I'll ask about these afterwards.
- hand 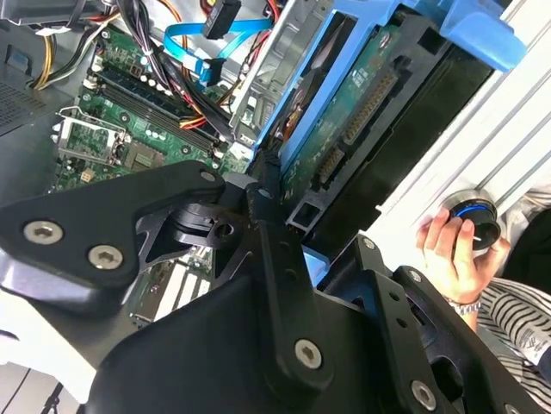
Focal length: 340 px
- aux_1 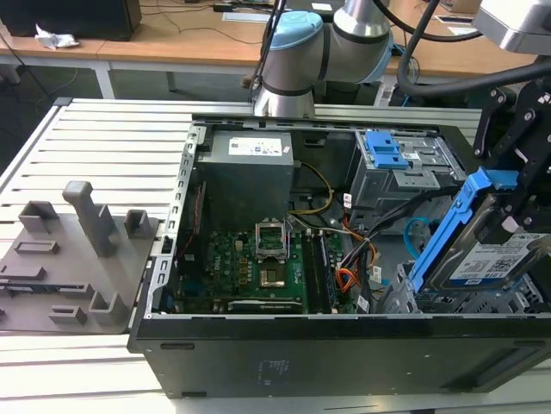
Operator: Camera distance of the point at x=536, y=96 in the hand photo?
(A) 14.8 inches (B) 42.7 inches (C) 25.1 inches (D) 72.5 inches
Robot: A
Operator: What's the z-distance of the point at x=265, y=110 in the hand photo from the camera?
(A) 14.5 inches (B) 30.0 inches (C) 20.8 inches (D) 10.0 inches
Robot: A
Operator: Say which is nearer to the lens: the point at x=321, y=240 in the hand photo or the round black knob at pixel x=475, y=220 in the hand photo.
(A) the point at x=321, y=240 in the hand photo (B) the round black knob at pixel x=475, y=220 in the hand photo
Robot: A
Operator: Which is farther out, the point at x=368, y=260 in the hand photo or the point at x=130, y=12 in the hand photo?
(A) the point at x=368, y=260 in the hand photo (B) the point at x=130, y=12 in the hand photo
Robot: B
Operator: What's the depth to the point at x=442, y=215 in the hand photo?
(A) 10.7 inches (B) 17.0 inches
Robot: B
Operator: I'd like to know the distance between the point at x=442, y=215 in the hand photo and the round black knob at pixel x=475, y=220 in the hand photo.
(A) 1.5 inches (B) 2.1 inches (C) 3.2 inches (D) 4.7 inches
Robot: A
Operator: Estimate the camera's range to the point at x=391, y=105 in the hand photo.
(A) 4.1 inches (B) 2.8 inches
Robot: A
